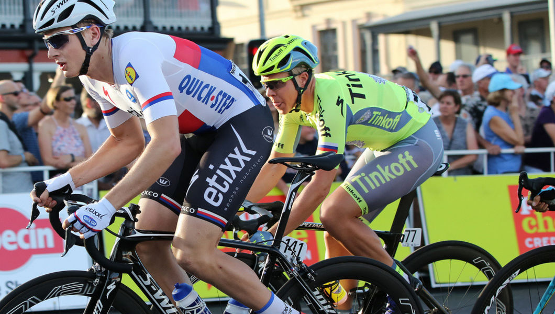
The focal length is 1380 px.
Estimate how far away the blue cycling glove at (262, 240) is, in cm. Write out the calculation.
Opposite edges: (261, 230), (261, 256)
True size ≈ 13.0 cm
Size in the image = 256 - 230 = 26 px
Distance from the camera = focal length × true size / size in the image = 1380 × 13.0 / 26 = 690.0 cm
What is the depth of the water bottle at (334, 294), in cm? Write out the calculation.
Opposite edges: (328, 282), (343, 302)
True size ≈ 13.5 cm
Size in the image = √((343 - 328)² + (302 - 282)²) = 25 px
Distance from the camera = focal length × true size / size in the image = 1380 × 13.5 / 25 = 745.2 cm
